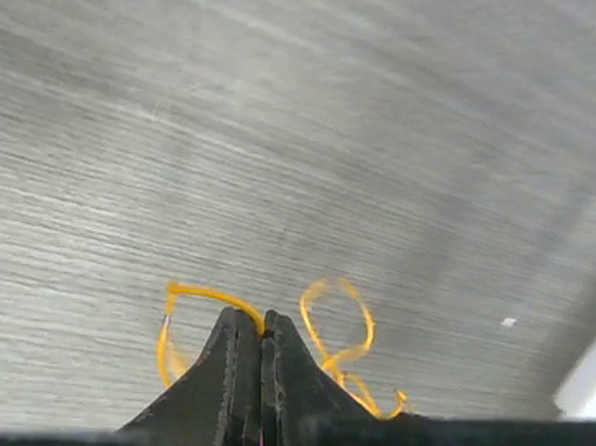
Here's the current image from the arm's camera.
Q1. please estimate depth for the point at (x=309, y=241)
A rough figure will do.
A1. 237 mm

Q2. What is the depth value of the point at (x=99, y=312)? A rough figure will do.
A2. 214 mm

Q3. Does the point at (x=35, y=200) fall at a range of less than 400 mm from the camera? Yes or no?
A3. yes

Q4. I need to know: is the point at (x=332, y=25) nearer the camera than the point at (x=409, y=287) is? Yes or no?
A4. yes

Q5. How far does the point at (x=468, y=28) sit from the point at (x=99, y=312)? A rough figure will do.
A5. 157 mm

